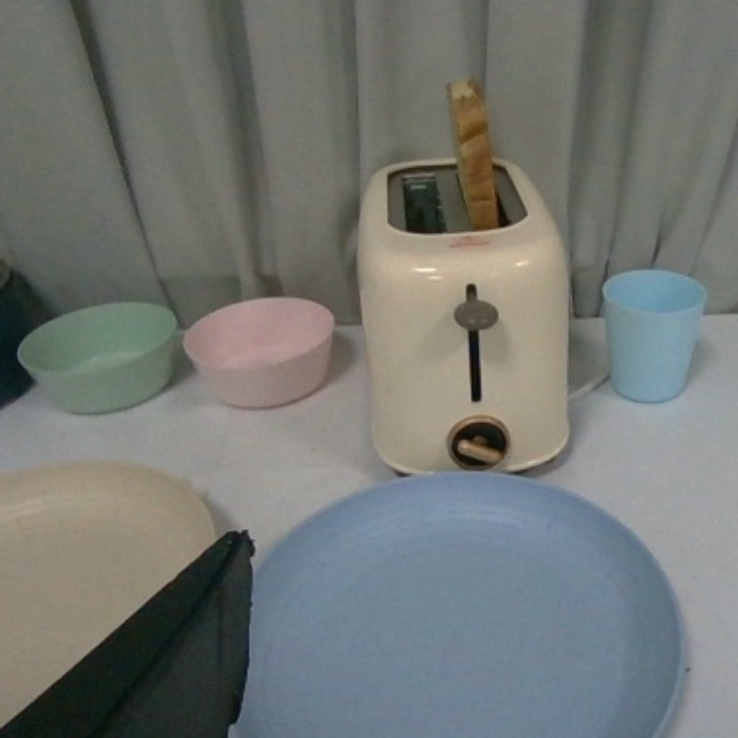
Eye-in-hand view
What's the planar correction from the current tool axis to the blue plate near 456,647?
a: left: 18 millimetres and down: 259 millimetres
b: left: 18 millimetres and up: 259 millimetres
a
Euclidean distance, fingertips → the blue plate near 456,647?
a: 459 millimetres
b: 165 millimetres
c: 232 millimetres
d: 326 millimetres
d
